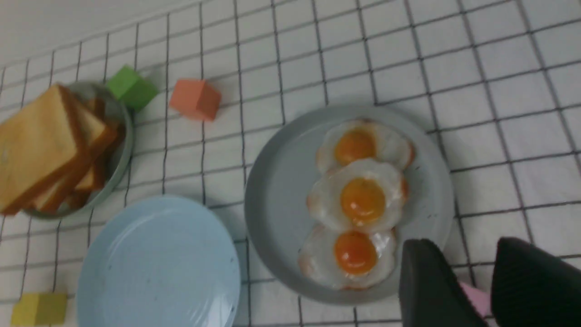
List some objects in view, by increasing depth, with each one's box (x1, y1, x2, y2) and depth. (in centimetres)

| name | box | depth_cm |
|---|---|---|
| pink plastic object | [459, 282, 490, 317] | 28.1 |
| fried egg | [298, 224, 396, 290] | 34.1 |
| fried egg | [306, 159, 409, 234] | 34.4 |
| fried egg | [316, 119, 414, 173] | 37.5 |
| gray plate | [245, 107, 453, 305] | 38.5 |
| light blue plate | [76, 196, 241, 327] | 41.5 |
| yellow block | [11, 293, 67, 326] | 41.6 |
| orange block | [169, 79, 221, 121] | 42.6 |
| toast slice | [31, 91, 116, 213] | 42.9 |
| toast slice | [75, 98, 106, 192] | 43.8 |
| toast slice | [0, 84, 90, 215] | 44.6 |
| gray bowl | [25, 81, 134, 219] | 45.9 |
| green block | [107, 65, 158, 111] | 46.6 |

